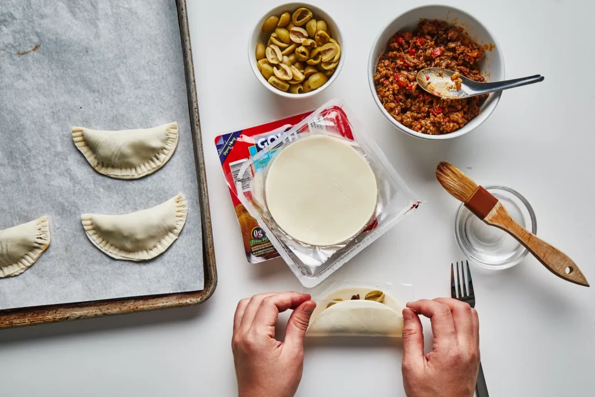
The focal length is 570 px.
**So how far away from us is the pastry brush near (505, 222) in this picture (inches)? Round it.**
26 in.

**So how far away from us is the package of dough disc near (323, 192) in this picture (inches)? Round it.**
26 in.

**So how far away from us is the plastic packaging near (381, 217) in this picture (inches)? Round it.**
27 in.

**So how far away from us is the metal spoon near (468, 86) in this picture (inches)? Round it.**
26 in.

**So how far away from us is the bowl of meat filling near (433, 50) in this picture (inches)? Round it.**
26 in.

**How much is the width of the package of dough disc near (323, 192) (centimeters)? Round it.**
19 cm.

